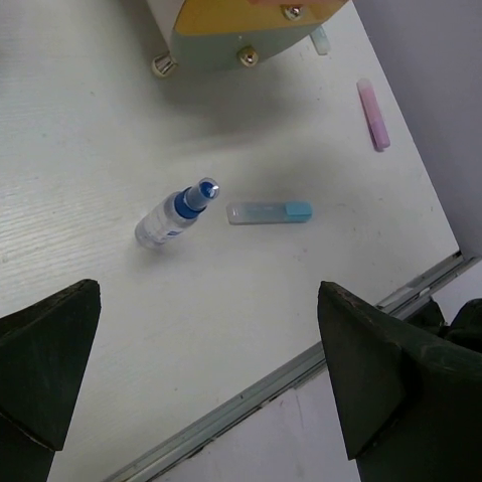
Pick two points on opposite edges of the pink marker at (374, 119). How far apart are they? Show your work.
True span ~ 12.0 cm
Opposite edges: (363, 78), (383, 148)
Span in pixels = sqrt((383 - 363)**2 + (148 - 78)**2) = 73 px
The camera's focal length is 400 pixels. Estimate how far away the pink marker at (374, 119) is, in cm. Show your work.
Distance = focal length * true span / span in pixels = 400 * 12.0 / 73 = 65.8 cm
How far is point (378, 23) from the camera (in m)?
0.704
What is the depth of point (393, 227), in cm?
59.3
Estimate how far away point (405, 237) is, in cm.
60.1
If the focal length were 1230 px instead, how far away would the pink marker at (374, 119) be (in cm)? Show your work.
Distance = focal length * true span / span in pixels = 1230 * 12.0 / 73 = 202.2 cm
